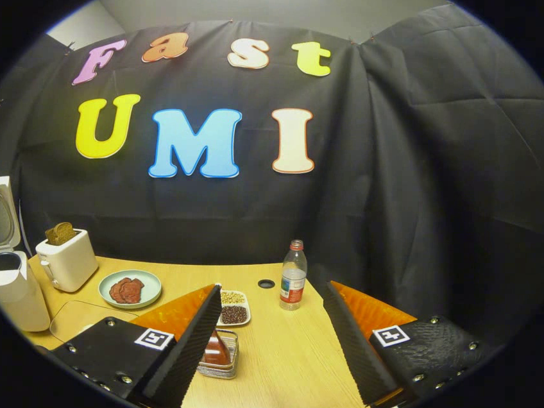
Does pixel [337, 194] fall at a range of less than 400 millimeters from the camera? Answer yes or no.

no

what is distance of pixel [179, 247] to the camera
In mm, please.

About 728 millimeters from the camera.

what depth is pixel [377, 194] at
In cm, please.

Close to 67.5 centimeters.

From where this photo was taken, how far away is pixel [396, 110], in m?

Somewhere near 0.613 meters.

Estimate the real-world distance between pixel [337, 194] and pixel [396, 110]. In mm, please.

Best guess: 471 millimeters.

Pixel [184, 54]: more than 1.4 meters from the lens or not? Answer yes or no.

no

